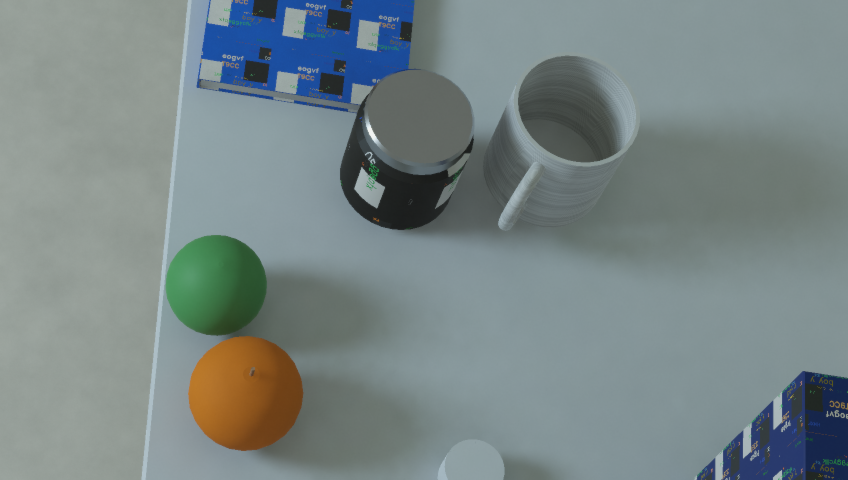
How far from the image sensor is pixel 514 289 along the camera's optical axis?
4.326ft

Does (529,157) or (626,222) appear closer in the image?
(529,157)

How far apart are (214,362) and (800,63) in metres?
0.541

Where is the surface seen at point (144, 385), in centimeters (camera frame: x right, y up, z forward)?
(-30.1, -15.6, 201.6)

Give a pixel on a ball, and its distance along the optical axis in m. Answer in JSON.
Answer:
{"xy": [216, 285], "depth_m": 1.208}

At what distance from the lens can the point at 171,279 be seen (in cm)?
122.2

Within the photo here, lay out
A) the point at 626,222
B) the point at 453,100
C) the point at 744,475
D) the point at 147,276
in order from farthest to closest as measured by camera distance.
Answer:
the point at 147,276 > the point at 626,222 > the point at 453,100 > the point at 744,475

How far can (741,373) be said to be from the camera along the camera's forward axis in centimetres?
132.4

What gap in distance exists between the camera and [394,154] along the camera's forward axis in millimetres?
1234

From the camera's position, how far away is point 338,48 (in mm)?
1360

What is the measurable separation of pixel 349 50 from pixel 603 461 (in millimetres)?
348

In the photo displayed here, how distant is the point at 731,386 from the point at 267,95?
0.389 meters

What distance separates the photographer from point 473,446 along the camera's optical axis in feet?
4.057

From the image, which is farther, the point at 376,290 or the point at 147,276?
the point at 147,276

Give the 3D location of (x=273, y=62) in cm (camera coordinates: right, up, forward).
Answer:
(-10.8, 12.7, 134.5)

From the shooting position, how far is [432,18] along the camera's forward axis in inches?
55.19

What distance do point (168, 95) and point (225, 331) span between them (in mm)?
983

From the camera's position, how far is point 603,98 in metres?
1.325
